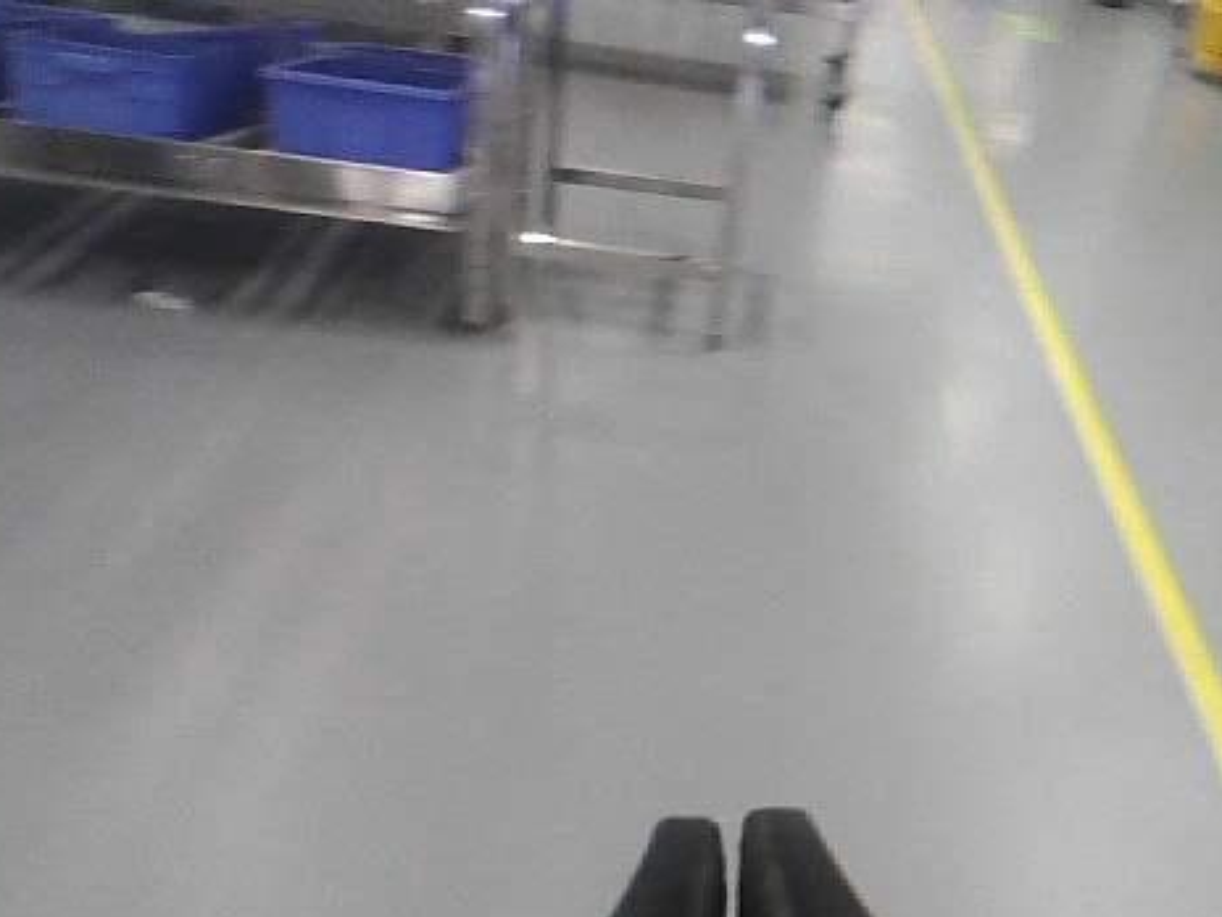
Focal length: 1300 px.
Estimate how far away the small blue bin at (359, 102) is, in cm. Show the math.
True size ≈ 35.0 cm
Endpoints: (267, 92), (464, 114)
Size in pixels = √((464 - 267)² + (114 - 92)²) = 198 px
Depth = focal length × true size / size in pixels = 1300 × 35.0 / 198 = 229.8 cm
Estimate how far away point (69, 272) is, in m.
2.736
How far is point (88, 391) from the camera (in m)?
2.306
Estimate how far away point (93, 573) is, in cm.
184.9
